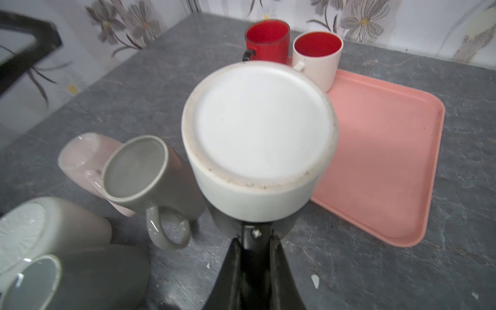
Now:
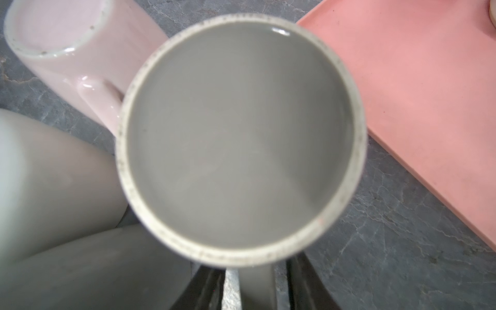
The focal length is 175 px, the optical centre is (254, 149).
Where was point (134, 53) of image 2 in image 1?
[108, 156]
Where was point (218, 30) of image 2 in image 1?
[131, 143]
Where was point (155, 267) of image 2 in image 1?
[123, 257]
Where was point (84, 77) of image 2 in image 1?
[88, 171]
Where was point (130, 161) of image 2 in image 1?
[104, 184]
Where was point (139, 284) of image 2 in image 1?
[113, 260]
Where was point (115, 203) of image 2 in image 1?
[102, 239]
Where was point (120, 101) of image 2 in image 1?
[103, 176]
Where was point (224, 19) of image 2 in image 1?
[133, 140]
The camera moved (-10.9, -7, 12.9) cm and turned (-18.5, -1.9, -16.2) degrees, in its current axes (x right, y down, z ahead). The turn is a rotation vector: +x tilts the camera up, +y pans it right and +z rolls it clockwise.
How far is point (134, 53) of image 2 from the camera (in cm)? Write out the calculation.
Same point in image 1: (108, 156)
Lens distortion: small, but non-square pixels can throw off triangulation
Estimated depth ≈ 9.2 cm
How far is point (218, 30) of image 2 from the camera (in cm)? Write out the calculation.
Same point in image 1: (131, 143)
Lens distortion: small, but non-square pixels can throw off triangulation
Estimated depth ≈ 6.1 cm
